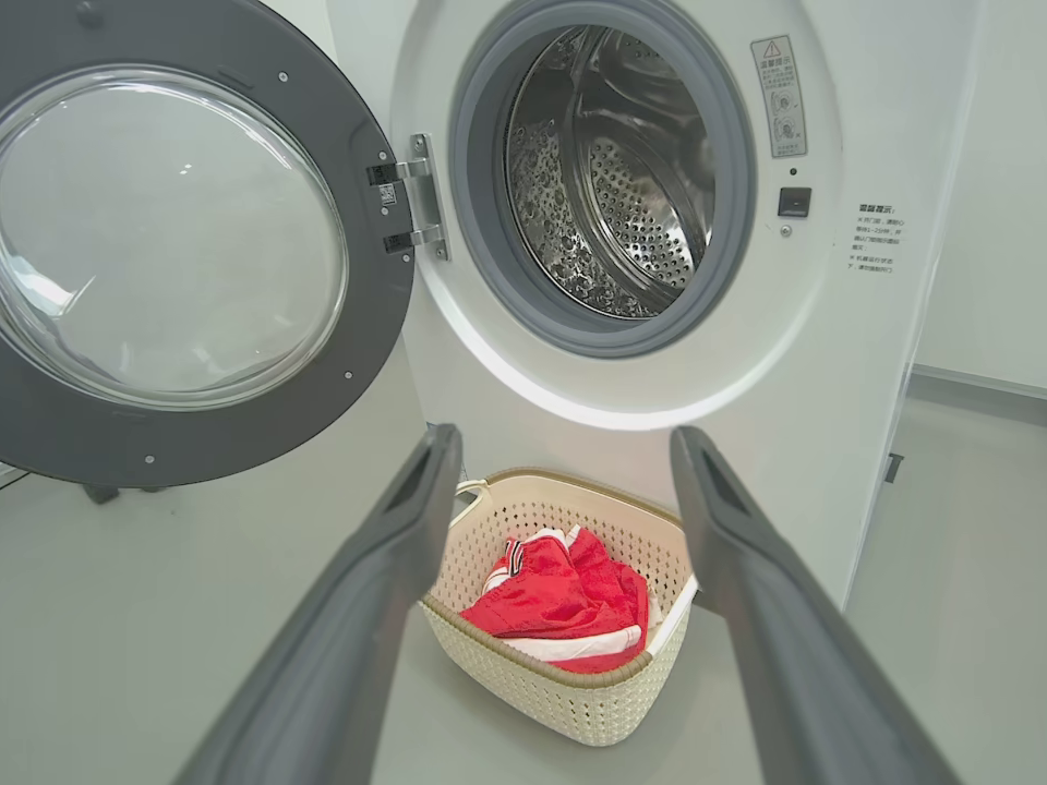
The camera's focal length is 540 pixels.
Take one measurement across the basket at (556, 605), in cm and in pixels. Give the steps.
Real span ≈ 25.6 cm
Opposite edges: (521, 711), (596, 487)
Apparent span = √((596 − 521)² + (711 − 487)²) = 236 px
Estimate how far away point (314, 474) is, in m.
1.006
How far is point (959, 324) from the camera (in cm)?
89.7
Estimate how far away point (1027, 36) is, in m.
0.680
